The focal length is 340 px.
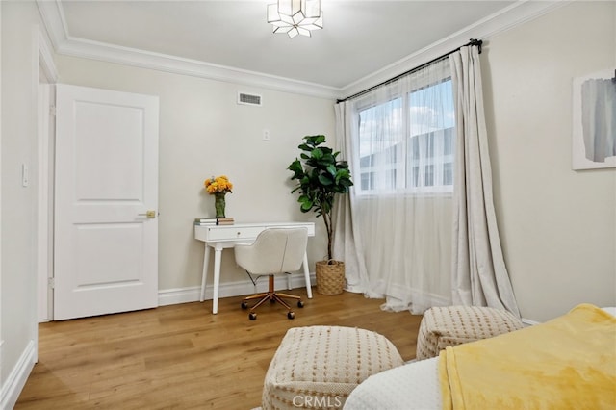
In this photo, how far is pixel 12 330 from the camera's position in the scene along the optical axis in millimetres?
1747

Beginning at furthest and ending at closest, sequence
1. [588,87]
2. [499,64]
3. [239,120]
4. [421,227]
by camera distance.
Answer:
[239,120], [421,227], [499,64], [588,87]

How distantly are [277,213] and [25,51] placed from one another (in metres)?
2.68

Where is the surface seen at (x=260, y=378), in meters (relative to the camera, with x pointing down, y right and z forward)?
(1.00, -0.27, 1.98)

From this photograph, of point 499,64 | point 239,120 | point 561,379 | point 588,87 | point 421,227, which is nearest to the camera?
point 561,379

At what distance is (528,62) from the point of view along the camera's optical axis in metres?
2.55

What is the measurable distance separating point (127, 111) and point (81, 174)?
0.71 m

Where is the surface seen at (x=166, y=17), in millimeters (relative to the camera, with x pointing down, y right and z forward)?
(-1493, -1124, 2746)

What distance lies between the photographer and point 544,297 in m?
2.47

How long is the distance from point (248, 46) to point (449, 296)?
9.73ft

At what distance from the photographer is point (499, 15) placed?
2.66 m

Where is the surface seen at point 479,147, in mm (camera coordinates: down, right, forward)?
(-461, 1382, 2770)

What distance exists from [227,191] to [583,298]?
120 inches

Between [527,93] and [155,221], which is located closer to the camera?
[527,93]

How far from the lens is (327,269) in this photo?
391 centimetres

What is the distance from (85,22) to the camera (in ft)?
9.21

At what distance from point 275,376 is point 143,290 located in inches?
102

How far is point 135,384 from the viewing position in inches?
75.6

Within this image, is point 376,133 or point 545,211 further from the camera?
point 376,133

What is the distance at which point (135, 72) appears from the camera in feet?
11.2

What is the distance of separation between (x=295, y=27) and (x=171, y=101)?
1.68 m

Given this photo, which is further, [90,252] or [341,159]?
[341,159]

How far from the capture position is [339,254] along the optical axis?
436 centimetres
